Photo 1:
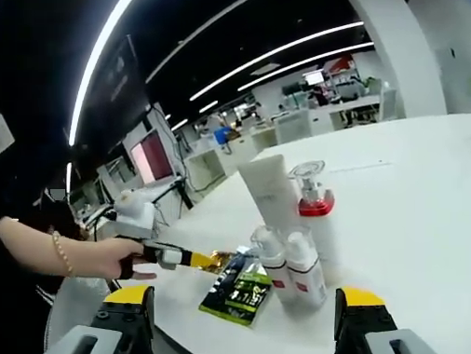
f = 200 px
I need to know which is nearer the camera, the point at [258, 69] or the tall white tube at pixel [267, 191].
The tall white tube at pixel [267, 191]
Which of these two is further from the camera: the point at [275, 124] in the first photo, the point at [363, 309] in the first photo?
The point at [275, 124] in the first photo
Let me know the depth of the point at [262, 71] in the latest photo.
505.4 centimeters
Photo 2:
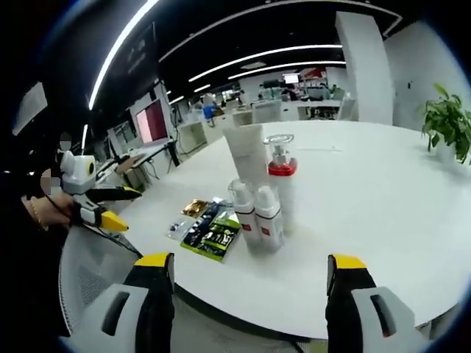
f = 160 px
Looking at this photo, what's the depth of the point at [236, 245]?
26.5 centimeters
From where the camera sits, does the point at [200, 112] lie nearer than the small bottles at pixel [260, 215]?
No
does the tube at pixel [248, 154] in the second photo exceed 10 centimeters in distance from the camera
Yes
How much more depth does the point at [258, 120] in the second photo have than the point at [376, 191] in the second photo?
158.3 centimeters
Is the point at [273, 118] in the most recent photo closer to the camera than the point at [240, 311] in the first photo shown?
No
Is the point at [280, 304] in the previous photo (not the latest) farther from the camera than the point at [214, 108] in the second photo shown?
No
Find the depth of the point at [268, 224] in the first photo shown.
23.8 centimeters
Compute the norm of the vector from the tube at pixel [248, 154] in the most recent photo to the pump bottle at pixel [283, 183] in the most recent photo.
6.5 centimeters
